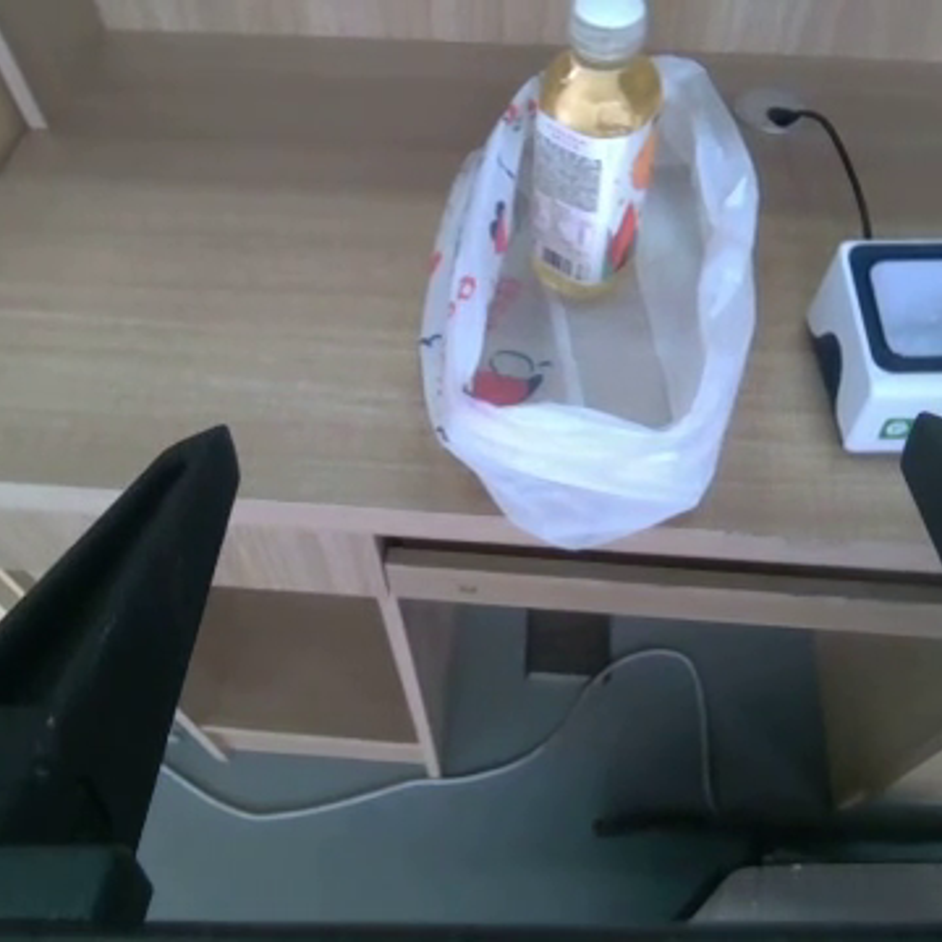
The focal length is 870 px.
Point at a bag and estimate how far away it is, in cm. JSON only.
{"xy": [595, 383], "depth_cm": 53.5}
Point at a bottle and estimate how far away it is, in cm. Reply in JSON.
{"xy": [600, 87], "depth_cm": 46.1}
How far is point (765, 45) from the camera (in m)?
0.726
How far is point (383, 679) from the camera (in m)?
1.058
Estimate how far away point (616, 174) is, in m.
0.494
